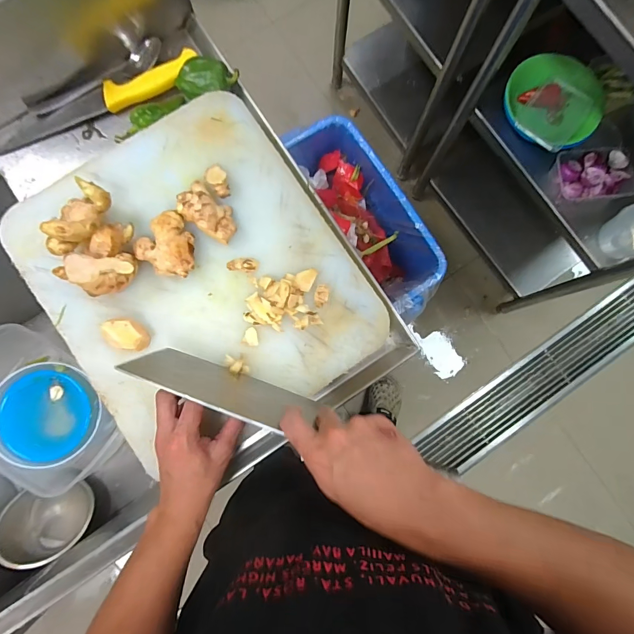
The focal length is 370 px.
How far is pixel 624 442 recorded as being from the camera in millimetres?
1446

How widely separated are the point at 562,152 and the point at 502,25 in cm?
28.8

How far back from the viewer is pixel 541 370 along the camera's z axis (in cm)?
136.0

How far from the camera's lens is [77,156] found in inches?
21.19

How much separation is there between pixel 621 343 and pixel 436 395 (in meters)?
0.718

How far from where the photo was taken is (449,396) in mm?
1376

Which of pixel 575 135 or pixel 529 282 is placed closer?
pixel 575 135

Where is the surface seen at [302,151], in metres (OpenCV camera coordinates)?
(-0.032, -0.383, 0.879)

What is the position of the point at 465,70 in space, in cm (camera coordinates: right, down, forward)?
(37.1, -61.3, 94.3)

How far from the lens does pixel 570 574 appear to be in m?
0.244

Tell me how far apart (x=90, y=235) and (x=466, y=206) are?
1.268m

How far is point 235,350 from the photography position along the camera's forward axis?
1.518 ft

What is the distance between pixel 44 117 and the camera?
0.543m

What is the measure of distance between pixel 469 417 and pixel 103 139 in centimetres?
134.3

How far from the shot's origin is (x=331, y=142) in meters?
0.884

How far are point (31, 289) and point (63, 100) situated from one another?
0.280 m

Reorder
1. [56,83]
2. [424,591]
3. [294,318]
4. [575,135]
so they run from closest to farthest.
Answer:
[424,591] < [294,318] < [56,83] < [575,135]

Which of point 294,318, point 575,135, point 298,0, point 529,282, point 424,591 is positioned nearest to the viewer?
point 424,591

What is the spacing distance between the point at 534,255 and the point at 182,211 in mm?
1179

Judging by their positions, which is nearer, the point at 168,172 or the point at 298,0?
the point at 168,172

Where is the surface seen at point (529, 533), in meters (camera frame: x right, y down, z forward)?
(0.151, 0.154, 0.258)

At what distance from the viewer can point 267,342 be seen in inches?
17.98
